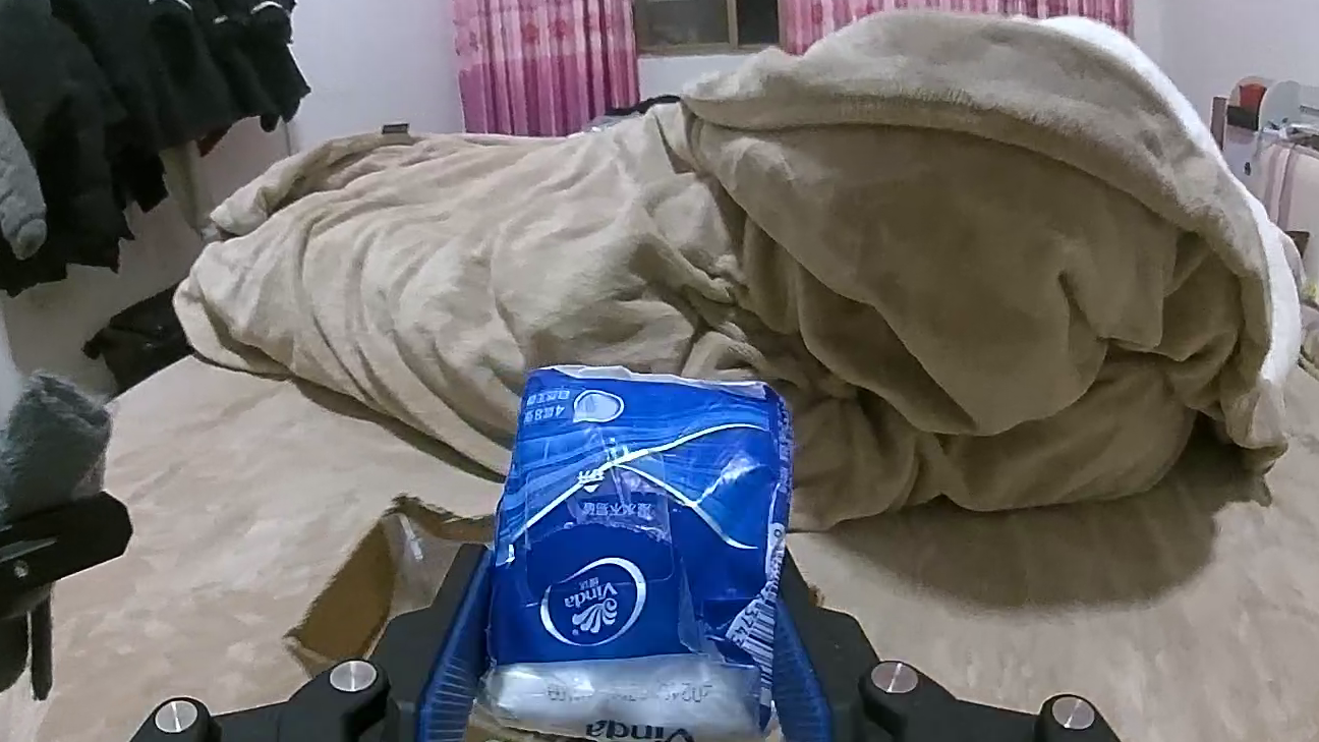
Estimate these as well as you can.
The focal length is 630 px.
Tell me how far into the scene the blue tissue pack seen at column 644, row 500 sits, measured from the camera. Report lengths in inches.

approx. 4.3 in

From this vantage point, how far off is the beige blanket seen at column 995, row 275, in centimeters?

approx. 26.8 cm

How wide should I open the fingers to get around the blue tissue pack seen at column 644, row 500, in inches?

approx. 2.0 in

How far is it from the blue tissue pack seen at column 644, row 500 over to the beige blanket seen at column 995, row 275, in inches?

approx. 10.0 in

